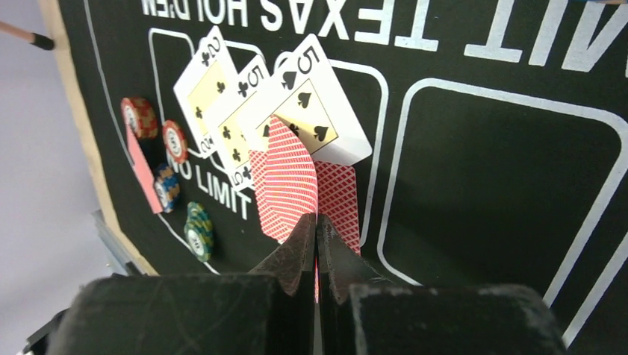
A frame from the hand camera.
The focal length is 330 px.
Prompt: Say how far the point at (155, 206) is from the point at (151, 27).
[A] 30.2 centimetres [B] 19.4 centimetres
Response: B

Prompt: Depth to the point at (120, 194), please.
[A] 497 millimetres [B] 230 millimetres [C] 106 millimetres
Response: A

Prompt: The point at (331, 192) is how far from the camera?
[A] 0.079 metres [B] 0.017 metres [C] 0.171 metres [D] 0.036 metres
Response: C

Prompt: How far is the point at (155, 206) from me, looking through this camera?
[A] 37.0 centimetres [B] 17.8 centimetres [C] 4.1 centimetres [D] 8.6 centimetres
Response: A

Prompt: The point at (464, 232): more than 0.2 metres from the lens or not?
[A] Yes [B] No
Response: B

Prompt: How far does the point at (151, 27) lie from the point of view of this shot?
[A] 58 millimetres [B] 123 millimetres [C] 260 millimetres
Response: C

